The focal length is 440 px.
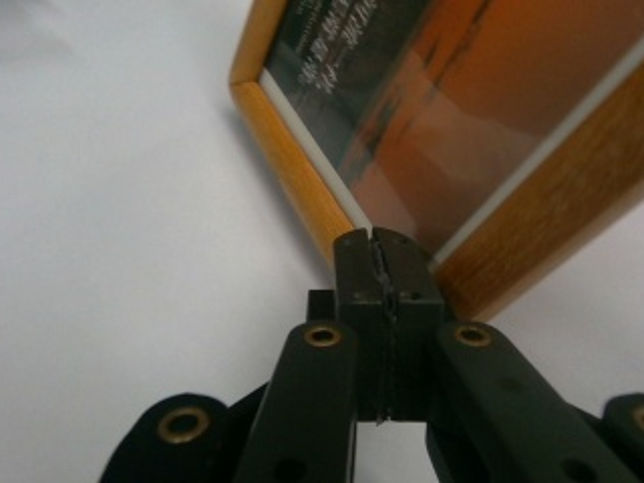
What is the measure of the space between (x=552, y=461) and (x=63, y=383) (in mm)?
120

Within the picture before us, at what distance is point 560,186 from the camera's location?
0.259 ft

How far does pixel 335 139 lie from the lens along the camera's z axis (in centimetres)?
13.0

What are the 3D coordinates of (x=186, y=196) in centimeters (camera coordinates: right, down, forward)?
(-4.7, -1.6, 15.2)

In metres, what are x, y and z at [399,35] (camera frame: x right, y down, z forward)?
(0.019, -0.051, 0.107)

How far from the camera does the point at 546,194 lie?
81mm

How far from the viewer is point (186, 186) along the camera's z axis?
154 mm

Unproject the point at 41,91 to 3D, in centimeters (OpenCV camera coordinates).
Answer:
(-11.1, -5.9, 17.4)

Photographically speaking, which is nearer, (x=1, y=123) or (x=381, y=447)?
(x=381, y=447)

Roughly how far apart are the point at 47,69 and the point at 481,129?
177mm

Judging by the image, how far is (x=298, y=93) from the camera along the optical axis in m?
0.141

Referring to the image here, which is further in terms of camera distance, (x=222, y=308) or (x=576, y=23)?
(x=222, y=308)

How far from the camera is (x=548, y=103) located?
80 millimetres

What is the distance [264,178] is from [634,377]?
0.131m

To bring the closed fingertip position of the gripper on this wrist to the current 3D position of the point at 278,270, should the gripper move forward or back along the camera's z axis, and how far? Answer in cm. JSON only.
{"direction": "forward", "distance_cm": 2.7}

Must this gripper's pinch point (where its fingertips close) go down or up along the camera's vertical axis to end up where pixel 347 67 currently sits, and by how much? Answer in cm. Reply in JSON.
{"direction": "up", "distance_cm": 5.5}

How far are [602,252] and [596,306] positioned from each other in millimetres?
22

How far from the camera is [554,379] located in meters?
0.121

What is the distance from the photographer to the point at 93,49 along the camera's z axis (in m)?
0.189

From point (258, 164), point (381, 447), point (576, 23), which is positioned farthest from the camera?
point (258, 164)

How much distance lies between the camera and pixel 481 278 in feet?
0.290

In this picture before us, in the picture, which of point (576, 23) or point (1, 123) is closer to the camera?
point (576, 23)

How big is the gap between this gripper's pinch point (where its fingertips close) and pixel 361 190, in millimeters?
20

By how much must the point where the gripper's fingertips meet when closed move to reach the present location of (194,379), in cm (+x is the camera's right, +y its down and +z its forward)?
(-4.7, 3.1, 0.9)

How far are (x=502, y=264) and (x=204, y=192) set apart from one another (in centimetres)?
10.3

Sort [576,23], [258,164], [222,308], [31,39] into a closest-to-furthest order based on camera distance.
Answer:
1. [576,23]
2. [222,308]
3. [258,164]
4. [31,39]
